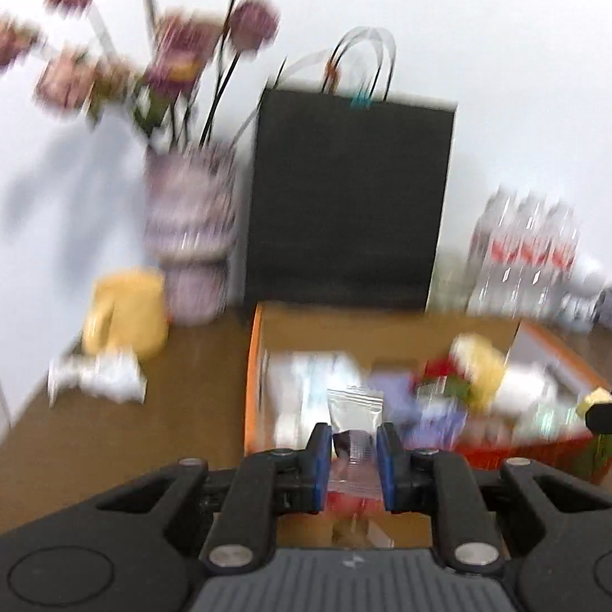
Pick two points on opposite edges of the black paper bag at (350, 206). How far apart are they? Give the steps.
Real size ≈ 25.8 cm
Edge pixels: (247, 193), (441, 218)
Size in pixels = sqrt((441 - 247)^2 + (218 - 193)^2) = 196 px
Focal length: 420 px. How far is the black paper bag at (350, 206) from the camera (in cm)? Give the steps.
Distance from the camera = focal length * real size / size in pixels = 420 * 25.8 / 196 = 55.3 cm
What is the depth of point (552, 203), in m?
0.687
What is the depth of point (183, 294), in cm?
54.3
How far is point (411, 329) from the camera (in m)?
0.488
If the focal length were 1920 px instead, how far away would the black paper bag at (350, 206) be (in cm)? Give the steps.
Distance from the camera = focal length * real size / size in pixels = 1920 * 25.8 / 196 = 252.7 cm
